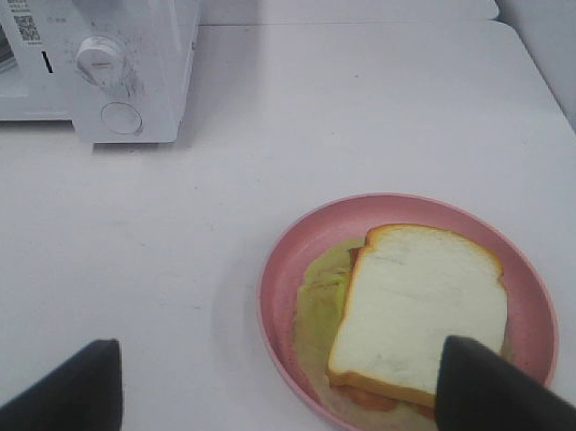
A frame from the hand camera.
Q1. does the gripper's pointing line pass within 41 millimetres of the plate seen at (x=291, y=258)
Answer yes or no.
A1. No.

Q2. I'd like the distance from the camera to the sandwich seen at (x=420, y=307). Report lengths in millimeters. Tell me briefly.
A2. I'd say 357 millimetres.

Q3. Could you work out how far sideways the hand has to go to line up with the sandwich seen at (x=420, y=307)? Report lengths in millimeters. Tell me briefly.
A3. It comes to 98 millimetres right.

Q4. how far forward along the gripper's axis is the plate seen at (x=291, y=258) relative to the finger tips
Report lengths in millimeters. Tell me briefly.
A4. 290 millimetres.

